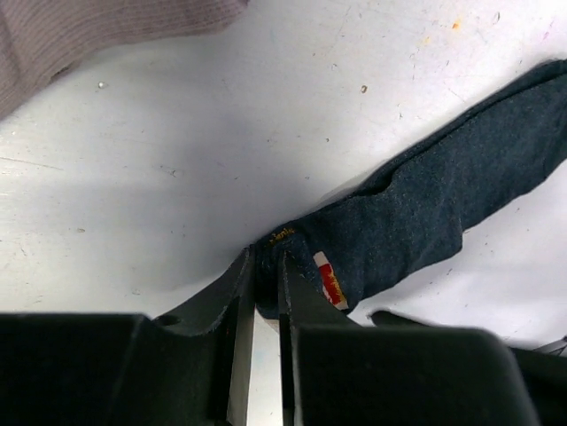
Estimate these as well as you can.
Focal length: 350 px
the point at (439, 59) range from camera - 136 mm
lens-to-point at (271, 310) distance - 157 mm
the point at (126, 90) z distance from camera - 96 mm
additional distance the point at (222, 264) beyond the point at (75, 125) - 54 mm
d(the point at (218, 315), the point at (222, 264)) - 73 mm
